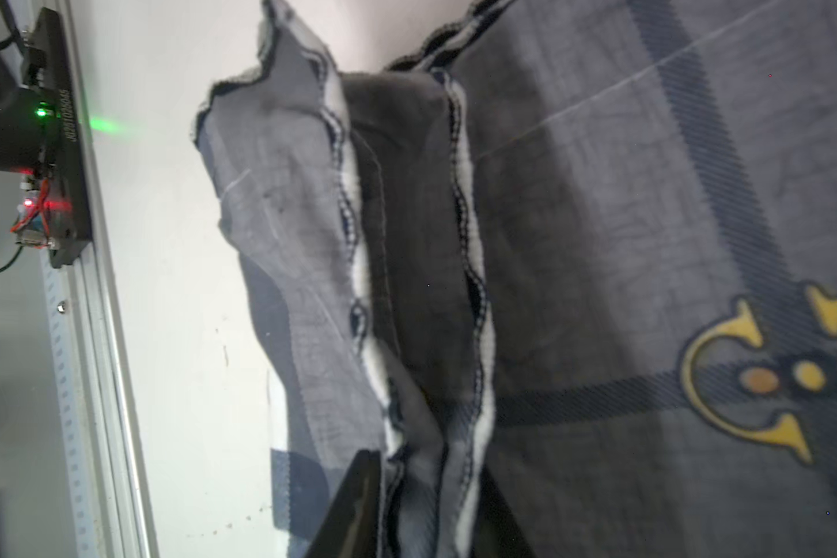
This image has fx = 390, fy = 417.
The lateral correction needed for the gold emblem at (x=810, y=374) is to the right.
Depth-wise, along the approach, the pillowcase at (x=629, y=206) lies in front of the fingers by 2 centimetres.
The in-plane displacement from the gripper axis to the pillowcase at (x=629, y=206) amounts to 5 centimetres to the right and 6 centimetres up.
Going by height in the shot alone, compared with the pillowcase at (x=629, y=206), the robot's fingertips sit lower.
